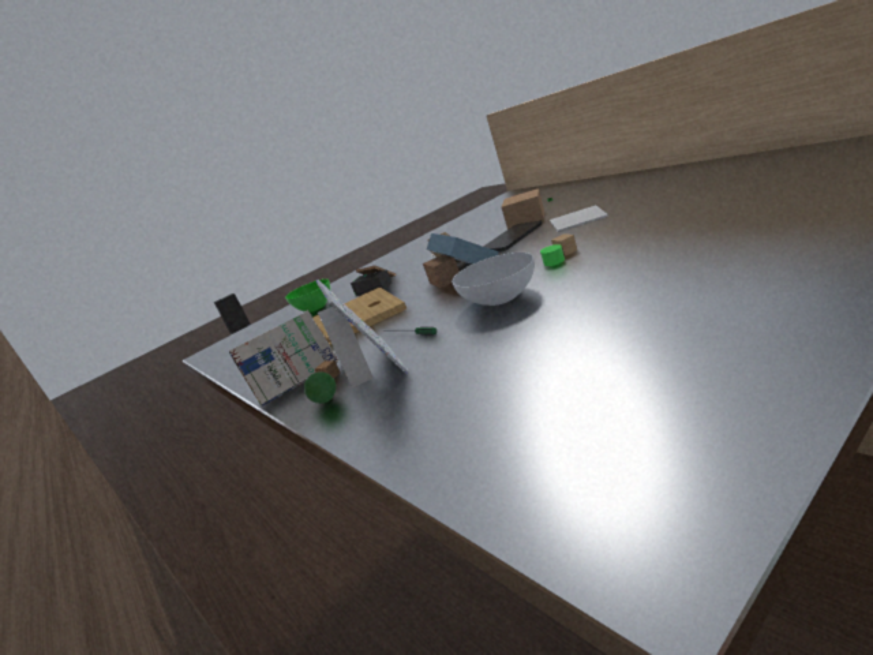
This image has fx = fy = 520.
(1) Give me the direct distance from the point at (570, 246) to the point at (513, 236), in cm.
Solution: 22.4
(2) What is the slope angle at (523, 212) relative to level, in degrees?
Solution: 90
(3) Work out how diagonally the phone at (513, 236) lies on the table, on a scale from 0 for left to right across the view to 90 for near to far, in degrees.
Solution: 49
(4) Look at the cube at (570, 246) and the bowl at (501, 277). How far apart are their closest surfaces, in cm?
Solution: 10.4
